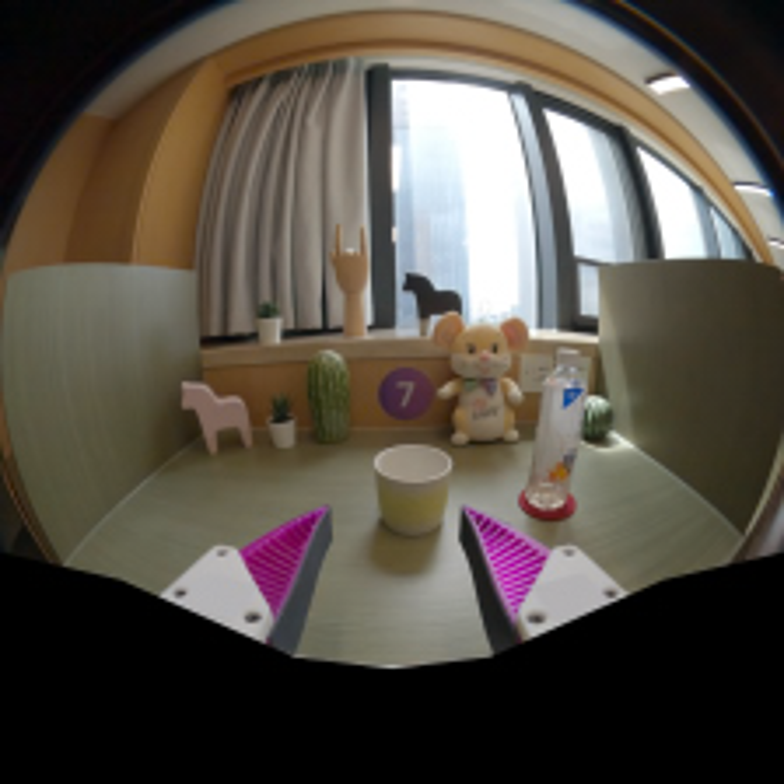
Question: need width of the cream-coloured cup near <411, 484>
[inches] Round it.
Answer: 3 inches.

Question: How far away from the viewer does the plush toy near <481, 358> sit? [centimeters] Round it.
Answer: 54 centimeters.

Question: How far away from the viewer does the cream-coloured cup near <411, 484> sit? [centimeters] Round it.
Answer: 32 centimeters.

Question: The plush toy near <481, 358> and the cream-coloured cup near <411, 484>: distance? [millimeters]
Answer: 311 millimeters.

